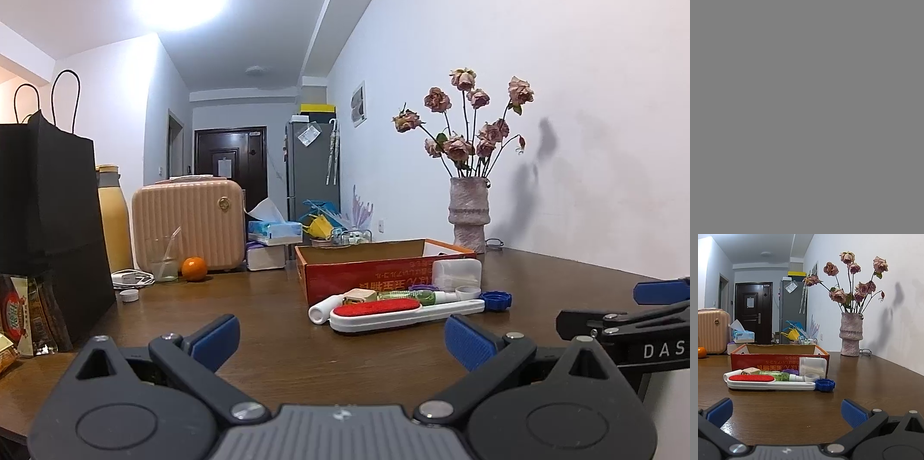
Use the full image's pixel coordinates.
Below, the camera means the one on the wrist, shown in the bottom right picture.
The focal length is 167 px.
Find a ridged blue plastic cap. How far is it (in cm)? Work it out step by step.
Pixel: (825, 385)
Edge pixels: (815, 384), (835, 386)
Apparent size = sqrt((835 - 815)**2 + (386 - 384)**2) = 20 px
Actual size ~ 5.2 cm
Distance = focal length * actual size / apparent size = 167 * 5.2 / 20 = 43.4 cm
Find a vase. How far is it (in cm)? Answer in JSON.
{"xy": [851, 334], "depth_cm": 84.3}
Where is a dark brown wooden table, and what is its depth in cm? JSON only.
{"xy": [865, 385], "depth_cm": 46.8}
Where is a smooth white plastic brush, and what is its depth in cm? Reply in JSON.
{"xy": [771, 383], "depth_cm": 41.6}
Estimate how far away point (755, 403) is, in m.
0.36
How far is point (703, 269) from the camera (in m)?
2.52
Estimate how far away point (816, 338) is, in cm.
254.9
